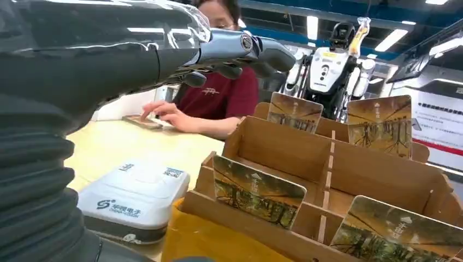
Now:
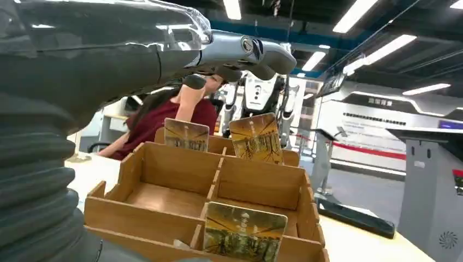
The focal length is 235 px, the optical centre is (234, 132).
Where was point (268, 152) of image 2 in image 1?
[393, 142]
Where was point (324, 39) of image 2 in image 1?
[409, 14]
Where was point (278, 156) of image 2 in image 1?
[405, 148]
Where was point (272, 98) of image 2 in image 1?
[340, 80]
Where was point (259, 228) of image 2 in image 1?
[420, 238]
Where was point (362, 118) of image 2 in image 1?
[444, 110]
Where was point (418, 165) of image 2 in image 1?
out of view
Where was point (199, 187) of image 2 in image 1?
[302, 171]
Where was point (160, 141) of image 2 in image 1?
[262, 117]
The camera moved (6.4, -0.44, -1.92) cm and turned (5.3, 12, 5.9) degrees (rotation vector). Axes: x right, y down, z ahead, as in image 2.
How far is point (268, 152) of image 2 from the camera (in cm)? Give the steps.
Match in image 1: (393, 142)
Lens distortion: small
With the camera's turn undone = (393, 142) rotated by (-5.3, -12, -5.9) degrees = (331, 149)
Shift in x = 331 − 268 = 63 px
Pixels from centre = 331 − 234 = 97 px
Depth = (focal length × move right − pixels from centre × move ahead) ÷ shift = (235 × 6.4 − 97 × (-1.92)) ÷ 63 = (1504 − (-186.24)) ÷ 63 = 1690.24 ÷ 63 = 26.8 cm
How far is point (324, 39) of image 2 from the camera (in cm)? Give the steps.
Match in image 1: (409, 14)
Lens distortion: small
With the camera's turn undone = (409, 14) rotated by (-5.3, -12, -5.9) degrees = (327, 39)
Shift in x = 327 − 324 = 3 px, too small to triangulate
Estimated depth ≈ 344.3 cm
